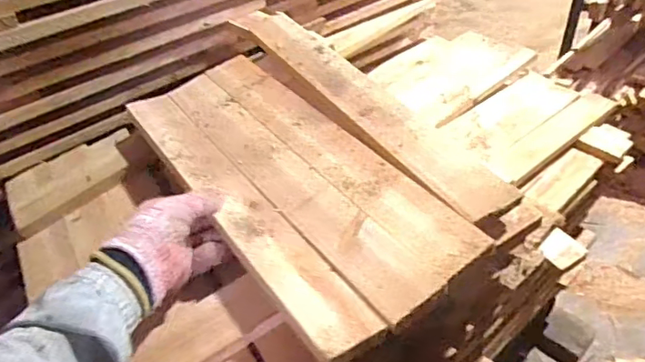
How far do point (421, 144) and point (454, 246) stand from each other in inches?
5.60

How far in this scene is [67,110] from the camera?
81.6cm

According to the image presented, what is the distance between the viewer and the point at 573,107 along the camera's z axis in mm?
1097

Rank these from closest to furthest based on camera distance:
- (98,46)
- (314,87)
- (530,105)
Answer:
(314,87)
(98,46)
(530,105)

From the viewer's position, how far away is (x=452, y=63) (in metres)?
1.18

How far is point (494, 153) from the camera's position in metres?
1.02

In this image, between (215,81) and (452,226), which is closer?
(452,226)

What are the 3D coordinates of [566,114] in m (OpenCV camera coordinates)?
(0.483, -0.133, 1.088)

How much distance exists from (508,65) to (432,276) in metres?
0.81

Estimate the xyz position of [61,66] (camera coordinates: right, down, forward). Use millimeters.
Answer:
(-364, -159, 757)

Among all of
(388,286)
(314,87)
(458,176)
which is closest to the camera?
(388,286)

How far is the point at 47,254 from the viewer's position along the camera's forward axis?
640mm

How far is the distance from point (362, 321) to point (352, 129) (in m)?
0.25

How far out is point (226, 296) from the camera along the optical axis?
1.785 ft

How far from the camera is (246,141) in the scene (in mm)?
664

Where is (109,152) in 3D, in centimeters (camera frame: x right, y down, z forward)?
(-28.5, -3.8, 72.8)

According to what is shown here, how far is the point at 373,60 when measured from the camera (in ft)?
3.91

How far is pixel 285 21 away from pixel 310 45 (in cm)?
8.7

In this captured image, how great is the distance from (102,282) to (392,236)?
0.850ft

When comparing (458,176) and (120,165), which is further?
(120,165)

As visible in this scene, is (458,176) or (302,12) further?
(302,12)

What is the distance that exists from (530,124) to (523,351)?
66.2cm

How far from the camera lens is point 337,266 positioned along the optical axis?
1.672ft
